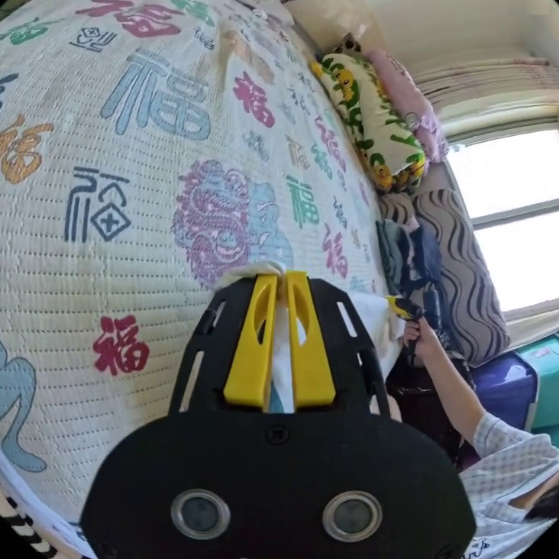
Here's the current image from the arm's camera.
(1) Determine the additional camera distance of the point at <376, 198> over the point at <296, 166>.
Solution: 0.828 m
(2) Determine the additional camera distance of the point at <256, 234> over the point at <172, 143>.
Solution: 0.098 m
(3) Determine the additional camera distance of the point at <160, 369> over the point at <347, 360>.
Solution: 0.110 m
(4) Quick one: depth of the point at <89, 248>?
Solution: 0.141 m
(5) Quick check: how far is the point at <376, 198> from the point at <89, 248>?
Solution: 1.483 m
